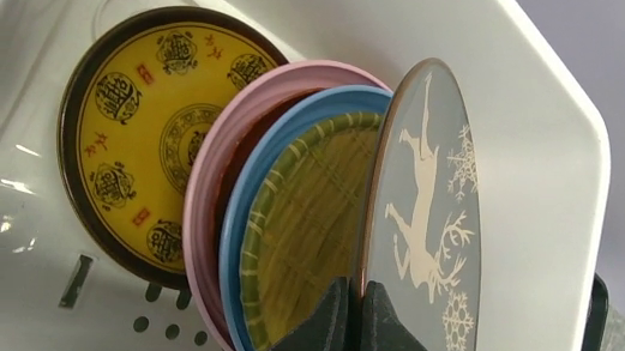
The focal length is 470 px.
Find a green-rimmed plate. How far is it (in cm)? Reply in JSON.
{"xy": [307, 228], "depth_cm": 25.7}
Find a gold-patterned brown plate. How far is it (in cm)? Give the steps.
Pixel: (138, 112)
Edges: (100, 245), (204, 10)
Span in pixels = √((204 - 100)² + (245 - 10)²) = 257 px
True span ≈ 13.1 cm
Depth = focal length · true span / span in pixels = 470 · 13.1 / 257 = 24.0 cm
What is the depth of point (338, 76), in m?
0.27
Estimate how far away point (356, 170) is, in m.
0.28
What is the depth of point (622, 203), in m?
0.50
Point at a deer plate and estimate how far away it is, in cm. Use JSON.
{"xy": [425, 221], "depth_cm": 22.6}
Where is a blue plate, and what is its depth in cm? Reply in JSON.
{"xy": [246, 185], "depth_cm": 21.6}
